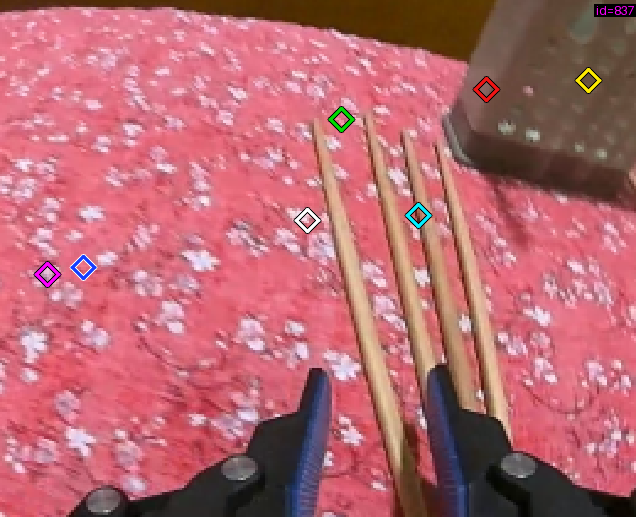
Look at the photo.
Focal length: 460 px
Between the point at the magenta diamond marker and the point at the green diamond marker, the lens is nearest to the point at the magenta diamond marker.
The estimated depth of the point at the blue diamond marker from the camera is 16.3 cm.
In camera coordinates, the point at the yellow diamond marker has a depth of 20.2 cm.
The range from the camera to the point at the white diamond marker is 20.0 cm.
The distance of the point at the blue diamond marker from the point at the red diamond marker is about 21.4 cm.
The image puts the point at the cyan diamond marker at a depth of 21.3 cm.
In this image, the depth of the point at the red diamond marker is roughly 22.4 cm.
